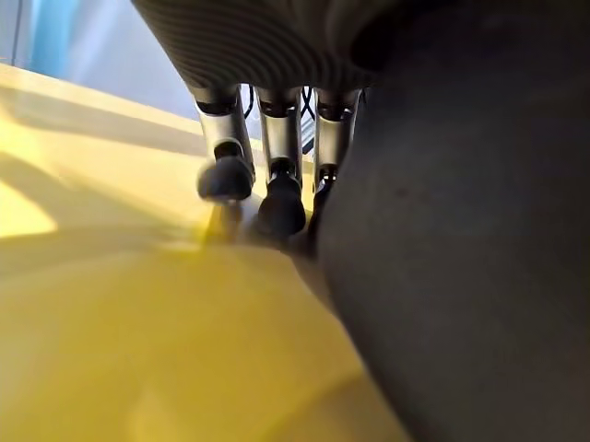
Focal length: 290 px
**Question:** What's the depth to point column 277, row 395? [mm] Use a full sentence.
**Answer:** Point column 277, row 395 has a depth from the camera of 71 millimeters.

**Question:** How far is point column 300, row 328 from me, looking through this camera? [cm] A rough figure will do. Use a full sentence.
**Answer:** Relative to the camera, point column 300, row 328 sits at a depth of 9 centimeters.

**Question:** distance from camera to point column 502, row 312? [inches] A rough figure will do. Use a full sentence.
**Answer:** Point column 502, row 312 lies at roughly 2 inches from the camera.

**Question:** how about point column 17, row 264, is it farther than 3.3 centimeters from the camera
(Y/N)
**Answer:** Y

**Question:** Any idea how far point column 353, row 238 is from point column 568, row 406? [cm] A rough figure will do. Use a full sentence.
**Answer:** The segment joining point column 353, row 238 and point column 568, row 406 has a length of 4 centimeters.

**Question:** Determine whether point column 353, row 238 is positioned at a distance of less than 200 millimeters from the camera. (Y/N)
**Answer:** Y

